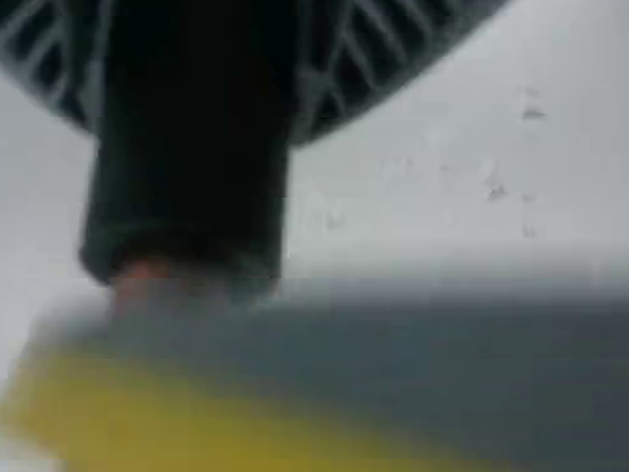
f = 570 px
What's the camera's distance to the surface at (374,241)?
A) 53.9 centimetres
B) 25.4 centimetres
B
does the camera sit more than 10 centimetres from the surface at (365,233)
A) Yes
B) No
A
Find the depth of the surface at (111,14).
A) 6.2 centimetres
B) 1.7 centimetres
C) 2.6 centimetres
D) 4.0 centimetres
A
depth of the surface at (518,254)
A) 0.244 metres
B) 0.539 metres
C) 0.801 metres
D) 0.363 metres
A
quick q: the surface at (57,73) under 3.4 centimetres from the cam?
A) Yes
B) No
B
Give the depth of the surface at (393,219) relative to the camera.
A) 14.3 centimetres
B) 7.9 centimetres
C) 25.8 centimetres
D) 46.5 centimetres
C
